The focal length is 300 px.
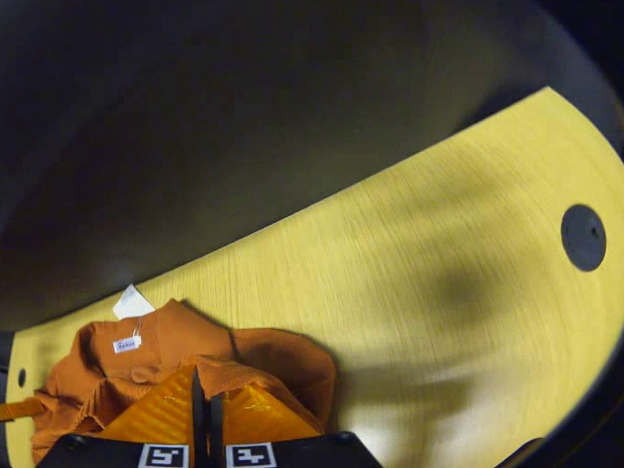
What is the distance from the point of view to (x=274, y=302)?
250 millimetres

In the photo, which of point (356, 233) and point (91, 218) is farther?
point (356, 233)

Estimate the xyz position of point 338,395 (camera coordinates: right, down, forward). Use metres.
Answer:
(0.030, 0.131, 0.186)

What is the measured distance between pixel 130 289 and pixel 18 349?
491 millimetres

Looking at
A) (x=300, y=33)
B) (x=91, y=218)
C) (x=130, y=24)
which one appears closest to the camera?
(x=130, y=24)

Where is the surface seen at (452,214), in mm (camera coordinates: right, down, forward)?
(123, -18, 231)

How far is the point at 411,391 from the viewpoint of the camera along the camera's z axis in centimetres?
17.0

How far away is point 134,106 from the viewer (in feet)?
0.365

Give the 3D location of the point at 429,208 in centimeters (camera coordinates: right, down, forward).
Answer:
(10.5, -2.4, 24.3)

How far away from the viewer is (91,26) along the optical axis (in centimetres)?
6.2

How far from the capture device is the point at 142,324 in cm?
27.5

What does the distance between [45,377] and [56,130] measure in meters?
0.525

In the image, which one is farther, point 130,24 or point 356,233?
point 356,233

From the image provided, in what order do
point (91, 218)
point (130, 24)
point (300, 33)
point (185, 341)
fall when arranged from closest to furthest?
point (130, 24) → point (300, 33) → point (91, 218) → point (185, 341)

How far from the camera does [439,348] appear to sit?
0.591ft

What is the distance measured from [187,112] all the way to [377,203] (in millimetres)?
187

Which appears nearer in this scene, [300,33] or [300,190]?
[300,33]

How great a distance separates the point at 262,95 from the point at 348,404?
23.2cm

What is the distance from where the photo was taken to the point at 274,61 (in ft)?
0.413

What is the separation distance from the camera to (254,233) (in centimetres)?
30.2

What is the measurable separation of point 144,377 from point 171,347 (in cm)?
6.6

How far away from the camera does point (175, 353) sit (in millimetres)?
230
